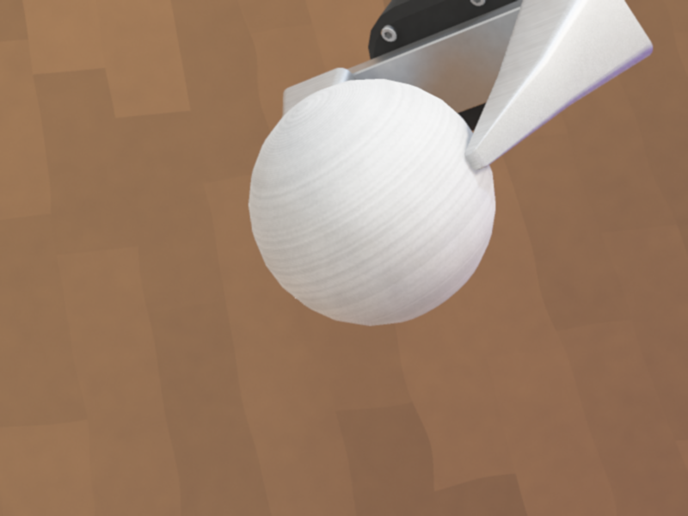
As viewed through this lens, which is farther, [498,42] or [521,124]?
[498,42]

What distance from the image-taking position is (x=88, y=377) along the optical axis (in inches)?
64.39

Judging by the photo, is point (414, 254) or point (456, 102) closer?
point (414, 254)

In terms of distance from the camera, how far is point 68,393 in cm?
162.5

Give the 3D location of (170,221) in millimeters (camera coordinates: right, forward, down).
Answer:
(-133, 1738, -28)

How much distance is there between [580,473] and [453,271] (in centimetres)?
102.3

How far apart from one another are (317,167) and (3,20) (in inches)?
52.23

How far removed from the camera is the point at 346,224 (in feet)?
1.92

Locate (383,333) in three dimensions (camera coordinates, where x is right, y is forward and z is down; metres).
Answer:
(0.029, 1.676, 0.056)

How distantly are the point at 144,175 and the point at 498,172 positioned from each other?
27.8cm

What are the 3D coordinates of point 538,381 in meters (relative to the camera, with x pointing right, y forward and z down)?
(0.142, 1.654, 0.090)

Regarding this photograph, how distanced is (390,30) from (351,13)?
124.2 centimetres

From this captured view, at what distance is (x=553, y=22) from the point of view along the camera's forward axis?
61.1cm

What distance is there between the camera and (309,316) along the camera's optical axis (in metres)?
1.68

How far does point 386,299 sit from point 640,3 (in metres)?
1.37

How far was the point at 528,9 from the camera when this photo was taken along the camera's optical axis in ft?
2.05

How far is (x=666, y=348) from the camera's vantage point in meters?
1.68

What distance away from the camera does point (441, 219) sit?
0.59 metres

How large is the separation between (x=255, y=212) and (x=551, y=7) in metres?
0.10

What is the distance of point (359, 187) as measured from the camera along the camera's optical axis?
58.3cm

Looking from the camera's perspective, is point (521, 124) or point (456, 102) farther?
point (456, 102)
